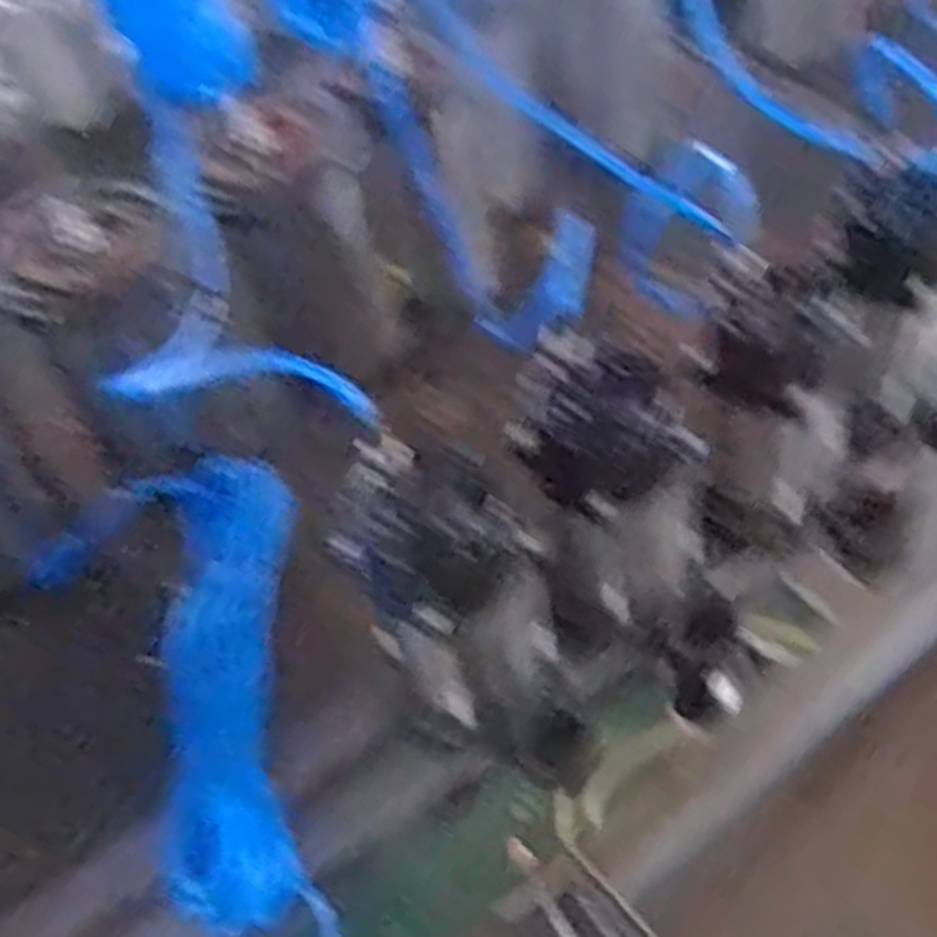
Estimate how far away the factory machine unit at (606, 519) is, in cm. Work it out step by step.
Endpoints: (575, 332), (594, 657)
Actual span: about 21.3 cm
Apparent span = sqrt((594 - 575)^2 + (657 - 332)^2) = 326 px
Focal length: about 1160 px
Distance = focal length * actual span / apparent span = 1160 * 21.3 / 326 = 75.8 cm
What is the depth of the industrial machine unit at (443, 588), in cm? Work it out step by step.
Endpoints: (380, 432), (558, 786)
Actual span: about 24.4 cm
Apparent span = sqrt((558 - 380)^2 + (786 - 432)^2) = 396 px
Distance = focal length * actual span / apparent span = 1160 * 24.4 / 396 = 71.5 cm
